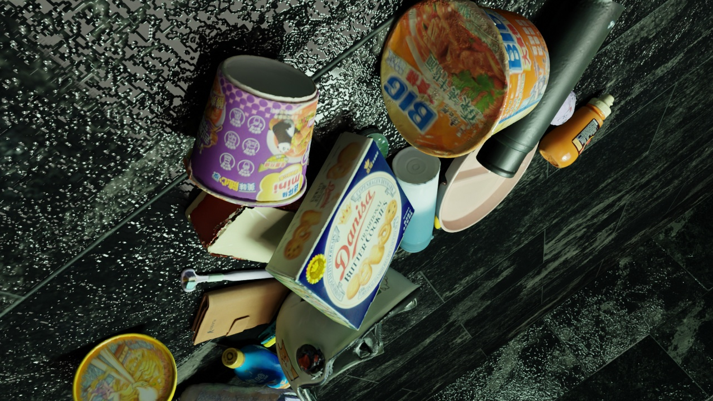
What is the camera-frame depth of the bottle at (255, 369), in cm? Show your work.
Edges: (221, 360), (283, 372)
True size across the view ≈ 11.2 cm
Size in the image = sqrt((283 - 221)^2 + (372 - 360)^2) = 63 px
Focal length ≈ 510 px
Distance = focal length * true size / size in the image = 510 * 11.2 / 63 = 90.7 cm
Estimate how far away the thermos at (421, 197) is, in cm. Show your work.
Edges: (417, 149), (407, 251)
True size across the view ≈ 15.3 cm
Size in the image = sqrt((417 - 407)^2 + (251 - 149)^2) = 102 px
Distance = focal length * true size / size in the image = 510 * 15.3 / 102 = 76.5 cm
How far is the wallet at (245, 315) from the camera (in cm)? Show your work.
Edges: (194, 320), (287, 294)
True size across the view ≈ 14.1 cm
Size in the image = sqrt((287 - 194)^2 + (320 - 294)^2) = 97 px
Distance = focal length * true size / size in the image = 510 * 14.1 / 97 = 74.1 cm
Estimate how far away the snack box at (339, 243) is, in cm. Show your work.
Edges: (374, 141), (291, 291)
True size across the view ≈ 20.6 cm
Size in the image = sqrt((374 - 291)^2 + (291 - 141)^2) = 171 px
Distance = focal length * true size / size in the image = 510 * 20.6 / 171 = 61.4 cm
